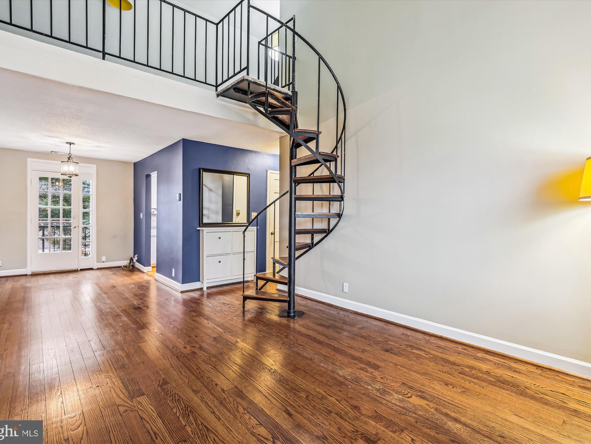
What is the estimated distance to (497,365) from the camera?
2.36 m

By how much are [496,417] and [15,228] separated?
26.0 ft

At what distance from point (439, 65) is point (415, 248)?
192cm

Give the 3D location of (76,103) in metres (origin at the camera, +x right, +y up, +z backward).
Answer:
(-2.45, 1.33, -3.29)

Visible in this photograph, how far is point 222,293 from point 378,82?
12.4ft

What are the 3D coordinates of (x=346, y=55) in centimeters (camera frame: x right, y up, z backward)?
(69, 223, -382)

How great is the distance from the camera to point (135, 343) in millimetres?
2784

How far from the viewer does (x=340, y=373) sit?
7.32 ft

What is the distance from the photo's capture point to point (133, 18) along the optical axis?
4.18 metres

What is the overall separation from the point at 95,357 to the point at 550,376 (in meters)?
3.73

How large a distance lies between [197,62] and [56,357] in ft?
15.2

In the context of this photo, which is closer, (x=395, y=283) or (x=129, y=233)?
(x=395, y=283)

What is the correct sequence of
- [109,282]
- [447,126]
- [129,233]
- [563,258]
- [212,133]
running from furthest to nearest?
[129,233] → [109,282] → [212,133] → [447,126] → [563,258]

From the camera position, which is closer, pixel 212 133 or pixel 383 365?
pixel 383 365

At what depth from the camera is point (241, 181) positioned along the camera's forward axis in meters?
5.53

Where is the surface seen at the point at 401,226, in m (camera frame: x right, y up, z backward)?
(1.21, -0.05, -3.22)

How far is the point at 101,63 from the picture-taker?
2917 mm

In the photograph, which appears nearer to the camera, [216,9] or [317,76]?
[317,76]

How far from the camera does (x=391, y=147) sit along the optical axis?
10.9ft

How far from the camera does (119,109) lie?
348cm

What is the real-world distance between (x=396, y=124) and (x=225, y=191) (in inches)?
127

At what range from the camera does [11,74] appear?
8.66ft

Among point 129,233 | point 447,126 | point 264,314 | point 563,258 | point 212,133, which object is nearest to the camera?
point 563,258
